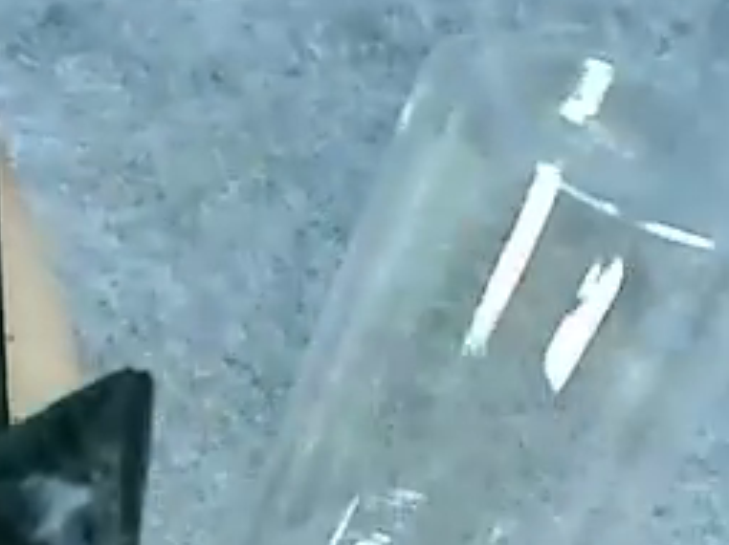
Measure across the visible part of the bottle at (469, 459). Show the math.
Actual size ≈ 4.8 cm
Endpoints: (295, 390), (631, 523)
Apparent size = √((631 - 295)² + (523 - 390)²) = 361 px
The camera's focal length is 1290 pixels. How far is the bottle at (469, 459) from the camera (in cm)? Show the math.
Distance from the camera = focal length · actual size / apparent size = 1290 · 4.8 / 361 = 17.2 cm
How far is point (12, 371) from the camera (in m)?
0.187
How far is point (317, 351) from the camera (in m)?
0.173
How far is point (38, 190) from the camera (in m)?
0.173
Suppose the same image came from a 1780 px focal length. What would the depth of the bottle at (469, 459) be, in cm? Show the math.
Distance from the camera = focal length · actual size / apparent size = 1780 · 4.8 / 361 = 23.7 cm
